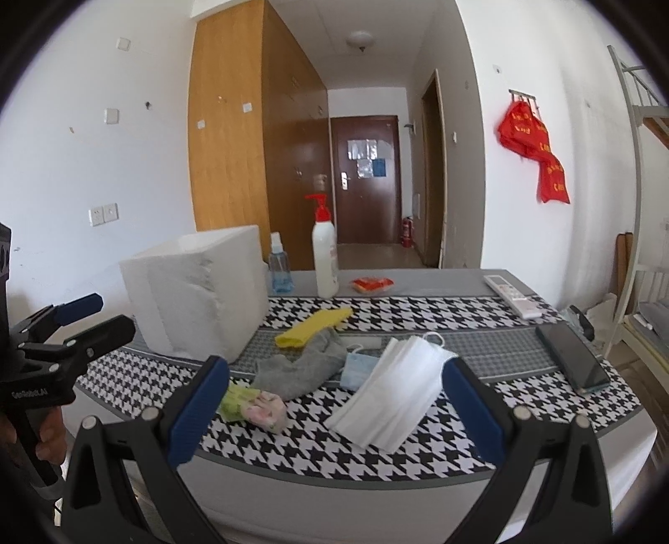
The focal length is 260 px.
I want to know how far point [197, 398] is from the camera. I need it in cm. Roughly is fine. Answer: 8 cm
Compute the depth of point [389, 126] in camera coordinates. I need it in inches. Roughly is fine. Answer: 126 in
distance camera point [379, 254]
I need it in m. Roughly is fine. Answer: 3.39 m
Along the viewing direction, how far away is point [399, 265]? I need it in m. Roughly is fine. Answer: 2.93 m
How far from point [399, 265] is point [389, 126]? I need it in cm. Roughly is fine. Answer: 214 cm
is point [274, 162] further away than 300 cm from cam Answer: no
